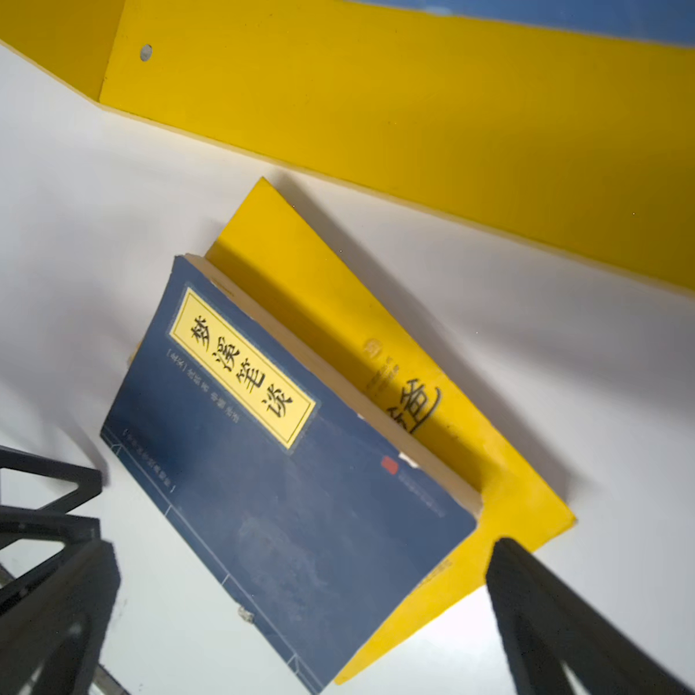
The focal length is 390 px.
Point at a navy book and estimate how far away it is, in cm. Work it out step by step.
Position in the image: (314, 505)
Edges: (137, 350), (402, 600)
Size in the image = √((402 − 137)² + (600 − 350)²) = 364 px
Physical size ≈ 18.4 cm
Depth = focal length × physical size / size in the image = 390 × 18.4 / 364 = 19.7 cm
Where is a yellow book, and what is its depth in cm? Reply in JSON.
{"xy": [310, 291], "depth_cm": 20.4}
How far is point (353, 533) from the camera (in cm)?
18.2
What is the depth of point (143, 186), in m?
0.263
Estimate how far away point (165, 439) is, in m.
0.228
